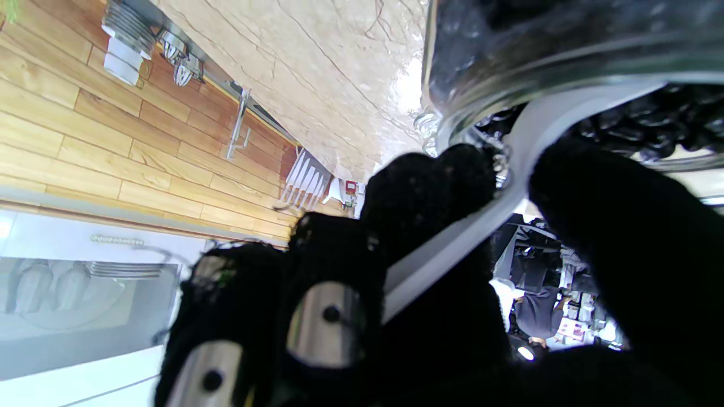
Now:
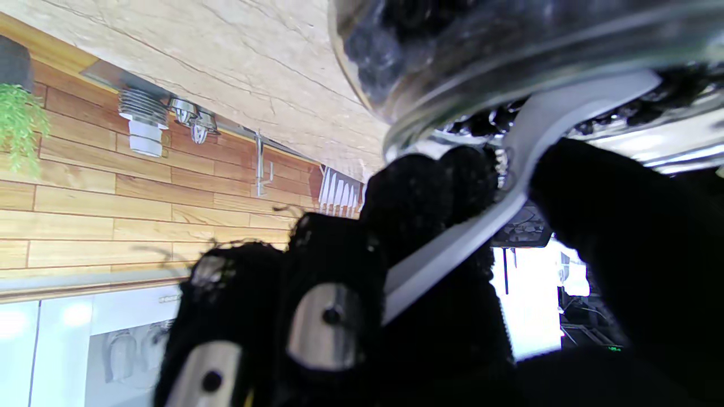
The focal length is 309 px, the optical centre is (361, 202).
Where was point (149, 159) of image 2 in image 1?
[121, 84]
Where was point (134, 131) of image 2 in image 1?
[112, 50]
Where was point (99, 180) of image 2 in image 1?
[59, 89]
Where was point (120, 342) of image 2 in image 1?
[34, 272]
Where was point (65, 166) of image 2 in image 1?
[24, 61]
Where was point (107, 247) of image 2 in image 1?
[47, 165]
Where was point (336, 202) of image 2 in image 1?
[303, 187]
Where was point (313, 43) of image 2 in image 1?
[341, 17]
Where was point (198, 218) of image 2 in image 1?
[157, 162]
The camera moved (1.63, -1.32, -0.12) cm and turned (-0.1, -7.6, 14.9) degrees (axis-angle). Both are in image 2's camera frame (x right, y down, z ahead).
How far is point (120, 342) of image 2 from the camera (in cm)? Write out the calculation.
Same point in image 1: (34, 272)
Lens distortion: too large to triangulate
Estimated depth: about 36.4 cm
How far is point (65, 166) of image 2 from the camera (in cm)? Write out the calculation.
Same point in image 1: (24, 61)
Lens distortion: too large to triangulate
Estimated depth: about 34.0 cm
